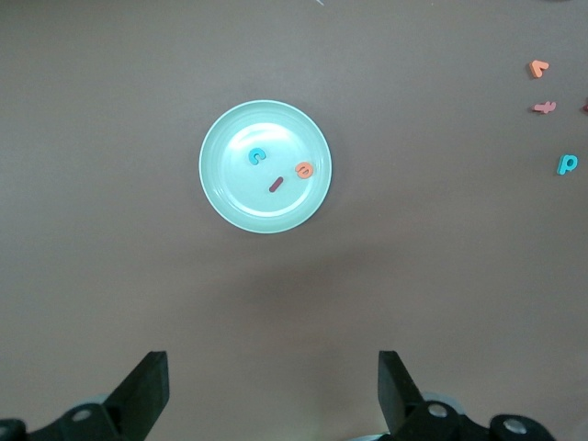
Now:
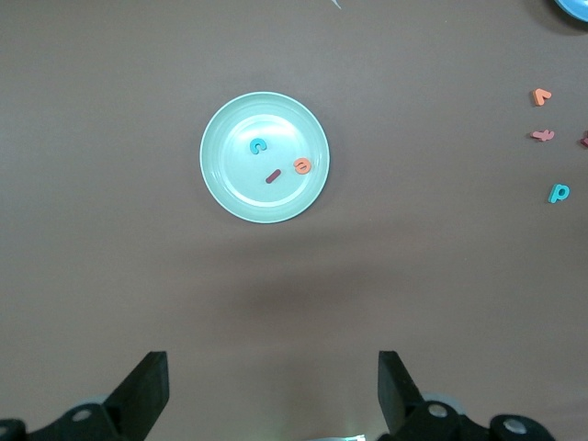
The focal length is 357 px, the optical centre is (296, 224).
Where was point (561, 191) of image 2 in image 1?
[570, 161]
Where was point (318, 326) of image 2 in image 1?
[339, 328]
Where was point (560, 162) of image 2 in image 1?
[565, 132]
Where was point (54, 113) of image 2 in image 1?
[47, 149]
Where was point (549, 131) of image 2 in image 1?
[551, 102]
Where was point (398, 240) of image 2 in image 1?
[409, 232]
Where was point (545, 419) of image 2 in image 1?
[578, 391]
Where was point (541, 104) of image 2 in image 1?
[539, 76]
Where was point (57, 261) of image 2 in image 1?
[70, 296]
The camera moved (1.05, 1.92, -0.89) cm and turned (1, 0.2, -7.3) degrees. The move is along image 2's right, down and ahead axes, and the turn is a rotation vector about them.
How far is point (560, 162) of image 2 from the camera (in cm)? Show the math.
Same point in image 1: (565, 132)
Lens distortion: small
With the camera's turn undone = (565, 132) rotated by (-1, -0.2, 7.3) degrees = (571, 173)
Disparity in x = 571 - 560 = 11 px
Pixels from centre = 571 - 296 = 275 px
Depth = (focal length * move right - pixels from centre * move ahead) / disparity = (357 * 1.05 - 275 * (-0.89)) / 11 = (374.85 - (-244.75)) / 11 = 619.6 / 11 = 56.3 cm
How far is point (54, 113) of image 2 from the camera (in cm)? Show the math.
Same point in image 1: (47, 149)
Lens distortion: small
With the camera's turn undone = (47, 149) rotated by (-1, -0.2, 7.3) degrees = (57, 124)
Disparity in y = 124 - 113 = 11 px
Pixels from centre = 124 - 224 = -100 px
Depth = (focal length * move down - pixels from centre * move ahead) / disparity = (357 * 1.92 - (-100) * (-0.89)) / 11 = (685.44 - 89) / 11 = 596.44 / 11 = 54.2 cm
